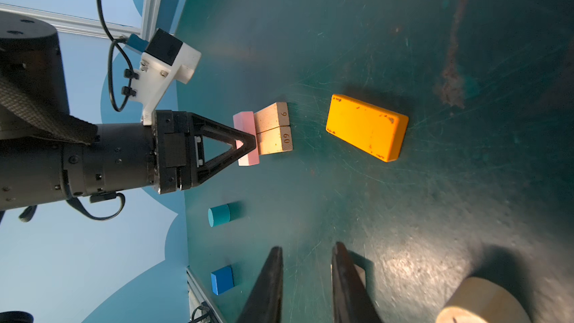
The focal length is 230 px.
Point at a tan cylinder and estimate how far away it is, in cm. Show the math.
Location: (483, 316)
Edge pixels: (441, 311), (525, 311)
Apparent size = 525 - 441 = 84 px
Real size ≈ 3.7 cm
Distance = focal length · real size / apparent size = 230 · 3.7 / 84 = 10.1 cm
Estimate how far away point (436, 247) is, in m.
0.134
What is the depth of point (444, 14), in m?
0.125
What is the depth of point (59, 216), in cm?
59.2
